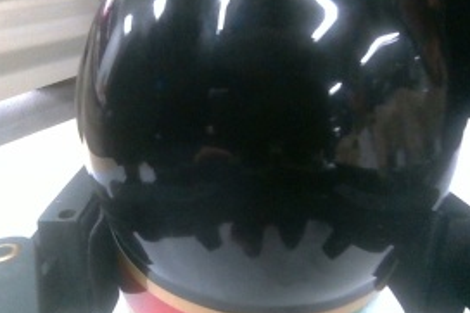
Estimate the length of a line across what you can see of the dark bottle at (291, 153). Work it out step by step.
True size ~ 5.8 cm
Edge pixels: (88, 153), (453, 153)
Size in pixels = 453 - 88 = 365 px
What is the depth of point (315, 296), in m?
0.065
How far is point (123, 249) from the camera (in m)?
0.075
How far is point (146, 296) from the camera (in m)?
0.076
